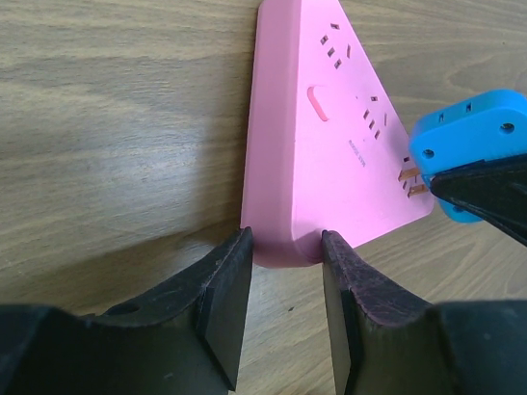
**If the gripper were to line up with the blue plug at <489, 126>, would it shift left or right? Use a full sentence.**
To line up with the blue plug at <489, 126>, the gripper must shift right.

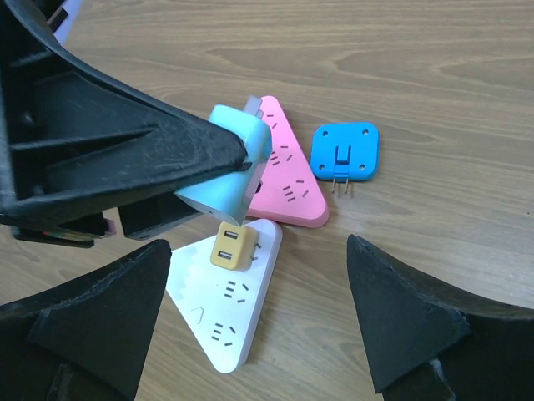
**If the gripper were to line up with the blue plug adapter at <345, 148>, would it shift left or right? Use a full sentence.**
To line up with the blue plug adapter at <345, 148>, the gripper must shift right.

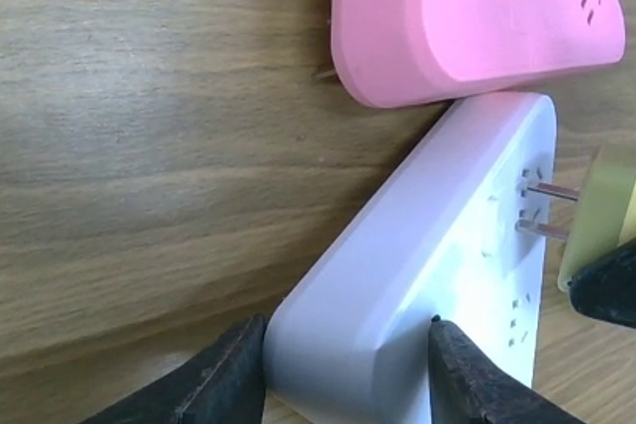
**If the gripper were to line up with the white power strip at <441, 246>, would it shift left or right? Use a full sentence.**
To line up with the white power strip at <441, 246>, the gripper must shift right.

